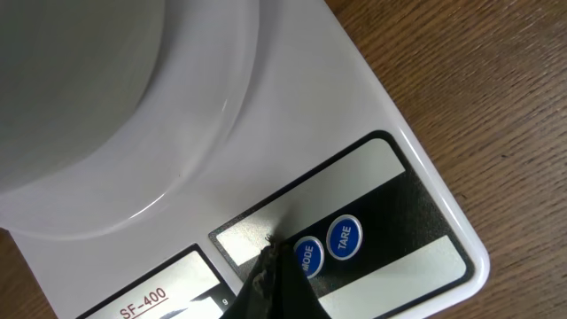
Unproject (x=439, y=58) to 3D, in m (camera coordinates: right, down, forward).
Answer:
(0.055, -0.035, 0.100)

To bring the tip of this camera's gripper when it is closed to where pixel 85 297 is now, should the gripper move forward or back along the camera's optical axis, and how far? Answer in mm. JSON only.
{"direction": "forward", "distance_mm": 18}

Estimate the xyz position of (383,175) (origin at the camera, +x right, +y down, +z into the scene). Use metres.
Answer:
(0.030, 0.005, 0.088)

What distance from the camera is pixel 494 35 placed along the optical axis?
0.096m

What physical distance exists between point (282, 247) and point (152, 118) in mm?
55

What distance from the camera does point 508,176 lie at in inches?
3.85

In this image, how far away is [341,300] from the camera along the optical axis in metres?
0.097

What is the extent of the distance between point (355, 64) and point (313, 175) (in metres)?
0.036

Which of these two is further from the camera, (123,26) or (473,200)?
(473,200)

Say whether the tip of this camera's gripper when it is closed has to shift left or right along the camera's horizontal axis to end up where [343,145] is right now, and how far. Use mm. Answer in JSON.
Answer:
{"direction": "right", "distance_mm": 19}

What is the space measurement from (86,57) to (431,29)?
0.112 meters

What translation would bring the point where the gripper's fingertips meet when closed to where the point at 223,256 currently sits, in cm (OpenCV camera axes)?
(-2.0, 0.0, 0.6)

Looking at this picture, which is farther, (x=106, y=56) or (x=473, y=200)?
(x=473, y=200)

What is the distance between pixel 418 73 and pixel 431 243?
58 millimetres

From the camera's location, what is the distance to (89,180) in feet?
0.296

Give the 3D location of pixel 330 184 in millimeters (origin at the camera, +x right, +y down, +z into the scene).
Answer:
(15, 8, 91)

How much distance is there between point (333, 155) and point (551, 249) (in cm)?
8.2

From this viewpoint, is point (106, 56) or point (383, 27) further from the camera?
point (383, 27)

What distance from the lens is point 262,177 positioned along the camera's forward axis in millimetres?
94

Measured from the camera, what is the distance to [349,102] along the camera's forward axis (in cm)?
8.7

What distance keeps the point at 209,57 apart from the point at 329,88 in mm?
36

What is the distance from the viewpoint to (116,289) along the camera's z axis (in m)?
0.110

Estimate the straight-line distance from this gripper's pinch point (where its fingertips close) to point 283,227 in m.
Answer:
0.011

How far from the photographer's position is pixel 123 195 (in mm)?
92

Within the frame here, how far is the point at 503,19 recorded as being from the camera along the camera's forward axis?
95 mm
